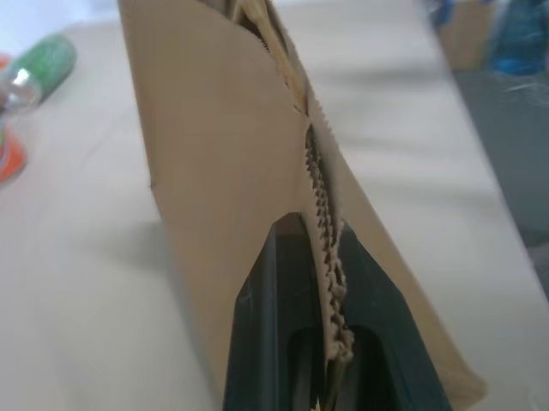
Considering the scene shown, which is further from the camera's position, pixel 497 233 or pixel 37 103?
pixel 37 103

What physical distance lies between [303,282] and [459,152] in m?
0.253

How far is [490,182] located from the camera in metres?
0.239

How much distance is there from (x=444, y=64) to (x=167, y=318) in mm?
382

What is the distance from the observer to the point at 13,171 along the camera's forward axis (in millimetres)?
331

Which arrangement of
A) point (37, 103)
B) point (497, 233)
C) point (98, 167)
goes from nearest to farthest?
point (497, 233)
point (98, 167)
point (37, 103)

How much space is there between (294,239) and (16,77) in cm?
51.3

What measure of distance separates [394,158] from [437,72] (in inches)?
6.44

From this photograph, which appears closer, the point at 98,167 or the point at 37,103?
the point at 98,167

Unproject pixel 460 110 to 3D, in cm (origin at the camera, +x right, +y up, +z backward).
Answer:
(17.2, 9.1, -30.8)

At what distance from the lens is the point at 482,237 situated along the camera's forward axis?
0.208 meters

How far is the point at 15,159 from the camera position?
0.330 m

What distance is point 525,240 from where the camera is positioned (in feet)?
0.665

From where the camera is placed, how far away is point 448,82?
0.345 metres

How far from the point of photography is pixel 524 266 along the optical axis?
190 millimetres

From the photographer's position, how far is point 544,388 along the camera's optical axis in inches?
5.67

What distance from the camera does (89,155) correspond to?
0.339 m

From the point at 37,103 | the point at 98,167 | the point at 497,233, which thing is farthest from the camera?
the point at 37,103

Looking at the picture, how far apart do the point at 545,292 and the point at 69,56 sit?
60.3 centimetres

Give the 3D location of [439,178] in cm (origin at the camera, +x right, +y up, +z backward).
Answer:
(12.3, 2.2, -24.8)

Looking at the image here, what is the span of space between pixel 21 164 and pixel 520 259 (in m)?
0.428

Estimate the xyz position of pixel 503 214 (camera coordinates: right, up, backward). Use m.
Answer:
(0.151, -0.004, -0.219)
